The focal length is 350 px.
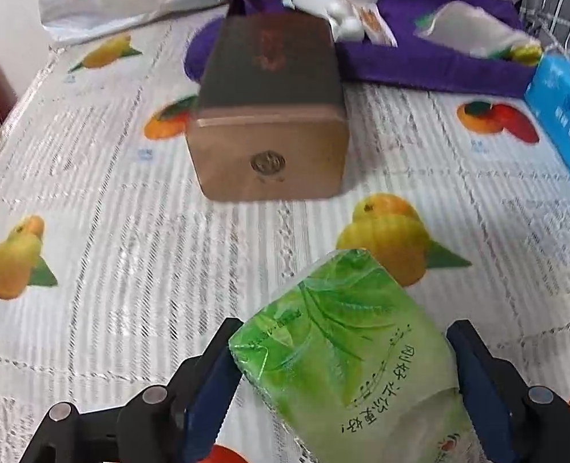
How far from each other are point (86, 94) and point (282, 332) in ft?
1.003

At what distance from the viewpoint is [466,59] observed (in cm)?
23.8

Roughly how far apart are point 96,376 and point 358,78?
27.1cm

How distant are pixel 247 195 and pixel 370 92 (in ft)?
0.455

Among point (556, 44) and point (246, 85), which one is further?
point (556, 44)

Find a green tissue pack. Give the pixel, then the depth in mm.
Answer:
[346, 368], 89 mm

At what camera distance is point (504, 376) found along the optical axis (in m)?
0.072

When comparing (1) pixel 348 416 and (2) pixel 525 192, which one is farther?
(2) pixel 525 192

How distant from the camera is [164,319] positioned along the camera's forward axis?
16.9 cm

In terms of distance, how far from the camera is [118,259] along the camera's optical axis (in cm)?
18.8

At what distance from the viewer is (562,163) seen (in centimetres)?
22.4

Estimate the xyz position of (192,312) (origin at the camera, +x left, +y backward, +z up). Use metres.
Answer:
(0.048, -0.171, -0.040)

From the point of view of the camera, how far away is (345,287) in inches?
4.03

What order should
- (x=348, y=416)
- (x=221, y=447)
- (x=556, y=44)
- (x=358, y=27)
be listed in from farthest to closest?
(x=556, y=44) > (x=358, y=27) > (x=221, y=447) > (x=348, y=416)

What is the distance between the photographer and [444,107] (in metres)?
0.252

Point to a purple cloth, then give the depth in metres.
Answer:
(409,55), 0.239 metres

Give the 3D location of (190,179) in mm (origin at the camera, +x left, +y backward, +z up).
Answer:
(61, -217, 32)

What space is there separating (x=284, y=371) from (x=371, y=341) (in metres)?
0.025

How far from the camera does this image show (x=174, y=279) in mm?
181

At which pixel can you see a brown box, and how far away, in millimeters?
[269, 112], 157 millimeters

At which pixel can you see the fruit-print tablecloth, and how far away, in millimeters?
(124, 248), 192 millimeters
